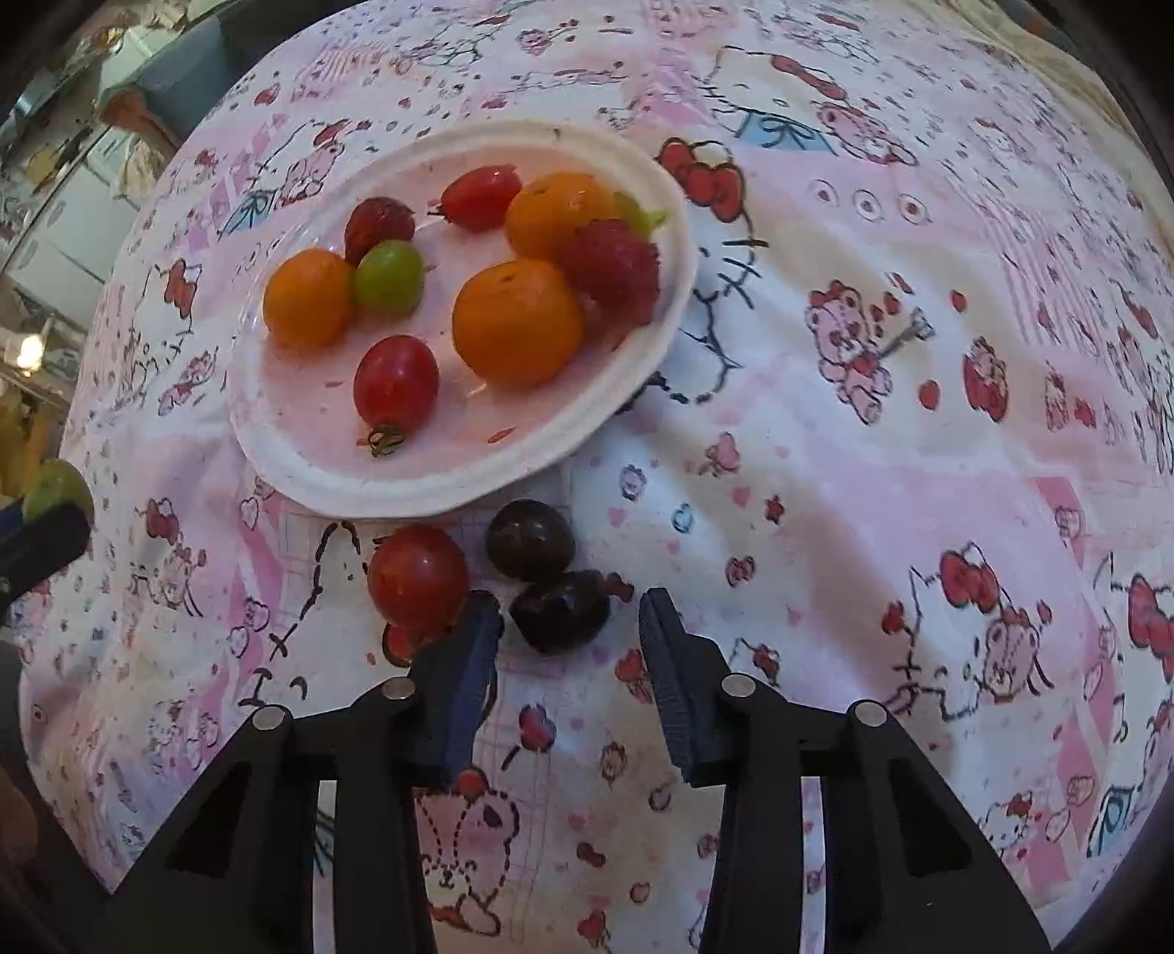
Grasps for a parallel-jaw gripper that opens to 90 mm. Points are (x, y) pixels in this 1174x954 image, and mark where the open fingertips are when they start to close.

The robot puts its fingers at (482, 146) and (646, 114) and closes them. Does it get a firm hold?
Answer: No

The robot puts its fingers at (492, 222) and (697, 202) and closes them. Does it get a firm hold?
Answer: Yes

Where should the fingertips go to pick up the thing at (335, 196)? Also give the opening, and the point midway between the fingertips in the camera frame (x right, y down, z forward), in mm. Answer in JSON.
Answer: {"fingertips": [[448, 324], [717, 316]], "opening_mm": 90, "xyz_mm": [3, -56, 138]}

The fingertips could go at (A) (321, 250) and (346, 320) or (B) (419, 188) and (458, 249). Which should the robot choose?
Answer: A

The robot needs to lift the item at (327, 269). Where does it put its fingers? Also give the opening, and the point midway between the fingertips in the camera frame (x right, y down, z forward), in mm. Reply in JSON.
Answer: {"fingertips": [[317, 239], [324, 363]], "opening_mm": 81, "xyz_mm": [-105, -82, 156]}

